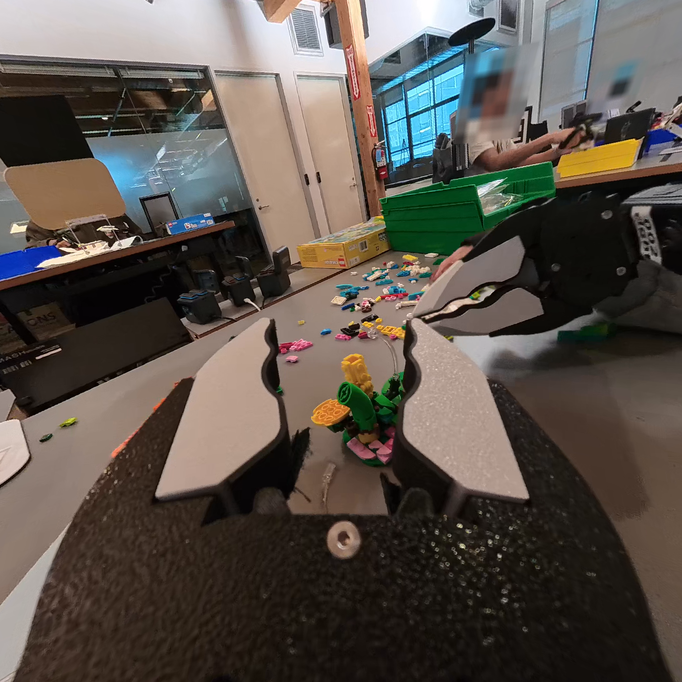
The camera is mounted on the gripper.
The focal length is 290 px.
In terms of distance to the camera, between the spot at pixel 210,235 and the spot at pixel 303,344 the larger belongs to the spot at pixel 210,235.
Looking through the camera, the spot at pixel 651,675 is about 4 cm away.
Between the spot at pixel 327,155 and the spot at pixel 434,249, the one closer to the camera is the spot at pixel 434,249.
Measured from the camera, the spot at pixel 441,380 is 9 cm away.
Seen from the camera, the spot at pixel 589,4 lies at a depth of 409 cm.
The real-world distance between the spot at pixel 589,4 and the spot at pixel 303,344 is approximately 706 cm.
